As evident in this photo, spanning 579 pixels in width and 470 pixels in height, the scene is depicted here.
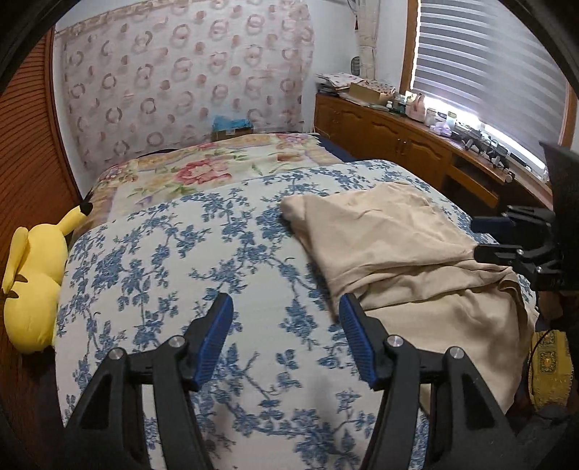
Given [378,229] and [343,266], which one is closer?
[343,266]

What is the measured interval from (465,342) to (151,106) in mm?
2138

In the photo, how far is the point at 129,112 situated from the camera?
125.5 cm

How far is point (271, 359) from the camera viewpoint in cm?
16.1

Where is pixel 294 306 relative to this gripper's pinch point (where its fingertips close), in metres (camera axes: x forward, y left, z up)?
(0.070, -0.007, -0.026)

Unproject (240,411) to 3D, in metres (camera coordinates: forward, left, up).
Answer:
(0.125, 0.035, -0.126)

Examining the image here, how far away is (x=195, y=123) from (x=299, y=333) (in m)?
1.989

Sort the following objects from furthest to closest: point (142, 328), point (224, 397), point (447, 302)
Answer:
point (447, 302) → point (142, 328) → point (224, 397)

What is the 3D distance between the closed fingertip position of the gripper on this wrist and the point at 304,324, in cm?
7.0

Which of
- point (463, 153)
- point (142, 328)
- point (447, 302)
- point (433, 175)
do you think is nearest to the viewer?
point (142, 328)

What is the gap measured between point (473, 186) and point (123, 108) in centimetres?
254.5

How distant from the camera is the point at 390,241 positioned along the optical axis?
0.226m

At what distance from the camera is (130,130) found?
1359mm

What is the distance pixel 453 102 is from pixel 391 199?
171.1 cm

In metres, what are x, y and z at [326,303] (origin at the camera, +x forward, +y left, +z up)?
(0.204, -0.037, -0.060)

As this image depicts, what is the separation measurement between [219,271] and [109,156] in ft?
6.690

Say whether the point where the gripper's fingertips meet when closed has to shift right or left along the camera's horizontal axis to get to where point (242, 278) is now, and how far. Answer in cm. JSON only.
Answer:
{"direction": "left", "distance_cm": 4.6}

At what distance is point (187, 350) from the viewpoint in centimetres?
6.9

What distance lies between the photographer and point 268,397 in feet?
0.443

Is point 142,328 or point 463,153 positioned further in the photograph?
point 463,153

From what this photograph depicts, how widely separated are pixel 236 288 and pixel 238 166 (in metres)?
0.921

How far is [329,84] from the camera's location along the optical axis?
1.666 metres

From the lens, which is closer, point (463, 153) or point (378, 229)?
point (378, 229)

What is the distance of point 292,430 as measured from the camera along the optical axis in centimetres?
11.6

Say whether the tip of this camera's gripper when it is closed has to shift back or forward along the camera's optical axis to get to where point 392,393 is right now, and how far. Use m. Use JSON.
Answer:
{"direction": "back", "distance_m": 0.082}

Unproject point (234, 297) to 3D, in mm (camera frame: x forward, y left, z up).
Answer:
(204, 51, -54)

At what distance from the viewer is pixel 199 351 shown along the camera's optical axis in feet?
0.230
